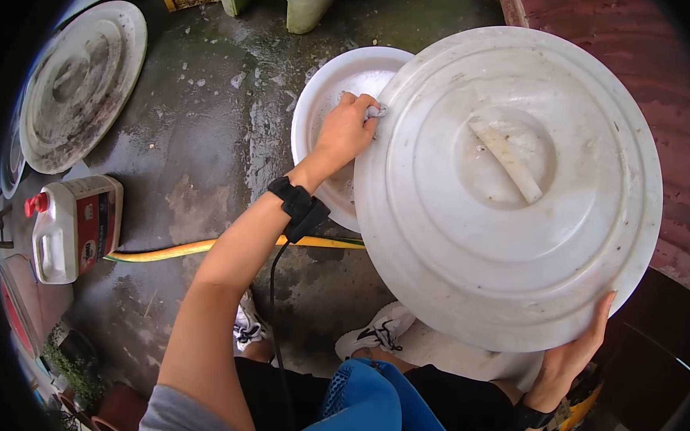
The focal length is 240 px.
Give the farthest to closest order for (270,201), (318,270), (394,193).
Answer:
(318,270) > (394,193) > (270,201)

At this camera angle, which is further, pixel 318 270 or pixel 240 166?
pixel 318 270

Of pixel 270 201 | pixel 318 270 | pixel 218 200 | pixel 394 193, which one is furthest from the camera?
pixel 318 270

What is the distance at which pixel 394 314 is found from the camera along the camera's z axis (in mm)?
565

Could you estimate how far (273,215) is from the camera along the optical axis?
0.269m

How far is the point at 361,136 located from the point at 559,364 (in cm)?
39.6

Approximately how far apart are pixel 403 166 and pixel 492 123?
0.151m

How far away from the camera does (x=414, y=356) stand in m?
0.693

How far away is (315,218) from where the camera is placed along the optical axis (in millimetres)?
331

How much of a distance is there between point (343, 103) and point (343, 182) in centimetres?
16.3

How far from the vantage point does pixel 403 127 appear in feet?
1.166

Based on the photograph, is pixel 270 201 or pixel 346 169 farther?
pixel 346 169

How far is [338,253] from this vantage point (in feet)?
1.802

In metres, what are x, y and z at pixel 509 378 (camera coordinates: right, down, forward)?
(1.099, 1.099, 1.065)

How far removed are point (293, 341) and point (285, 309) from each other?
0.112 meters

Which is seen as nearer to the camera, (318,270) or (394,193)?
(394,193)

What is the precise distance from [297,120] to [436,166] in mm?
219

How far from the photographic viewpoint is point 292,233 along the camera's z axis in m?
0.326

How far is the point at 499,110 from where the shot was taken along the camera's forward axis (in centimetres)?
25.6

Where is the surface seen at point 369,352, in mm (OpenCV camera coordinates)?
(54, 324, 506)

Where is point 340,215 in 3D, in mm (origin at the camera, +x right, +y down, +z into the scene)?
(-8, 0, 398)

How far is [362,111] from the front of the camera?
327 mm

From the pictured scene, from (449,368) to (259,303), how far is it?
2.619 feet
